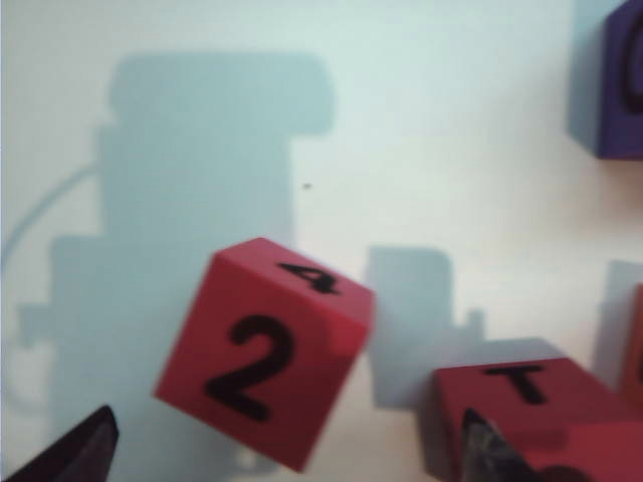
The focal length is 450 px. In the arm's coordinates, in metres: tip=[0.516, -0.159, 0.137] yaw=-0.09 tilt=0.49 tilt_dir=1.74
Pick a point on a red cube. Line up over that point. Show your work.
Red cube: pixel (263, 352)
Where the gripper would land: (316, 369)
Gap right in the image: about -0.016 m
Gap up in the image: about 0.004 m
Image right, in the arm's axes = (cos(yaw), sin(yaw)) = (cos(-0.09), sin(-0.09)) = (0.996, -0.090)
Image up, in the arm's axes = (-sin(yaw), cos(yaw)) = (0.090, 0.996)
Move = gap right * image right + gap up * image up = -0.016 * (0.996, -0.090) + 0.004 * (0.090, 0.996) = (-0.016, 0.005) m
Goal = tip + move = (0.516, -0.159) + (-0.016, 0.005) = (0.500, -0.154) m
Length of the move = sqrt((-0.016)^2 + 0.005^2) = 0.017 m
Lined up already (within 0.02 m)? 0.017 < 0.02, so yes
